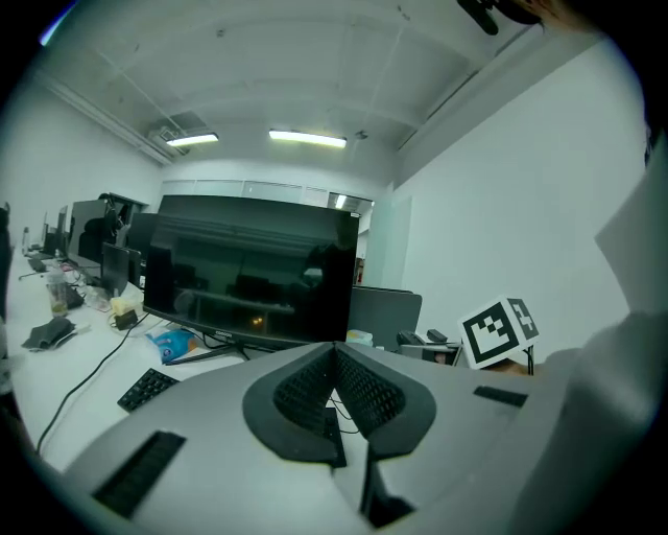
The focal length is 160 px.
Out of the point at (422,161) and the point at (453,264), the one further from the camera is the point at (422,161).
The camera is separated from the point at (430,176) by 1.91 m.
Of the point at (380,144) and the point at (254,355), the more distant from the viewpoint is the point at (380,144).
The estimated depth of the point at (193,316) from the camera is 0.35 m.
